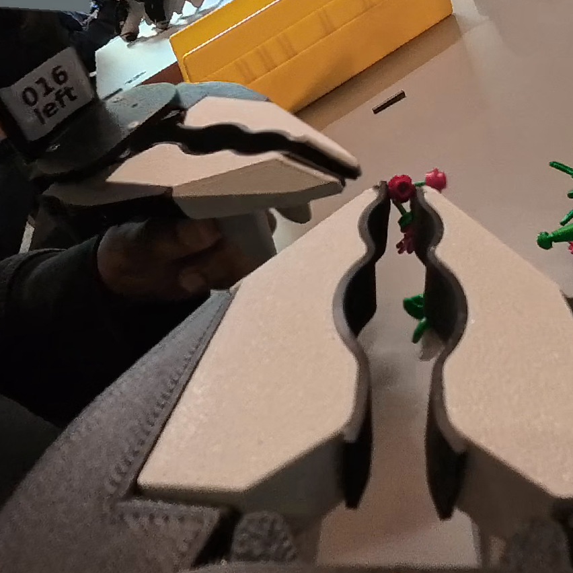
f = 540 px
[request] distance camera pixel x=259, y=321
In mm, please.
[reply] Around 92 millimeters
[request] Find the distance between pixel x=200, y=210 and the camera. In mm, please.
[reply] Around 217 millimeters
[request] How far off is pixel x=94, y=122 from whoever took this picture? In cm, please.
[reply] Around 27.9 centimeters
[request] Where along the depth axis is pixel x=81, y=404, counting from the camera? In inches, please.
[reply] Around 13.9 inches
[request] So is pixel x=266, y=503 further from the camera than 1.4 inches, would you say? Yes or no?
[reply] Yes
